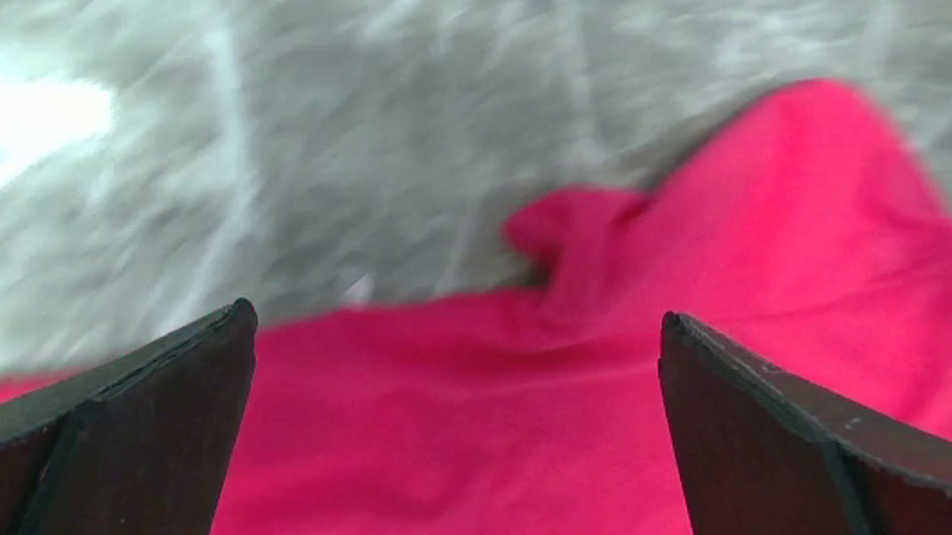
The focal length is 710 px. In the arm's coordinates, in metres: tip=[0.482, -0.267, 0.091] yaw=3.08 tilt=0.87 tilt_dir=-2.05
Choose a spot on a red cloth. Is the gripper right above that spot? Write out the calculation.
Red cloth: pixel (455, 489)
Spot straight below the gripper: (363, 275)
Offset right in the image ~ 0.031 m
Offset up in the image ~ -0.073 m
Image right, in the arm's axes = (cos(yaw), sin(yaw)) = (cos(3.08), sin(3.08)) = (-0.998, 0.062)
Image up, in the arm's axes = (-sin(yaw), cos(yaw)) = (-0.062, -0.998)
Move = offset right * image right + offset up * image up = 0.031 * (-0.998, 0.062) + (-0.073) * (-0.062, -0.998) = (-0.026, 0.075) m
Target = tip + move = (0.482, -0.267) + (-0.026, 0.075) = (0.456, -0.192) m
Length of the move = sqrt((-0.026)**2 + 0.075**2) = 0.079 m
Lined up (within 0.02 m)? 0.079 >= 0.02, so no
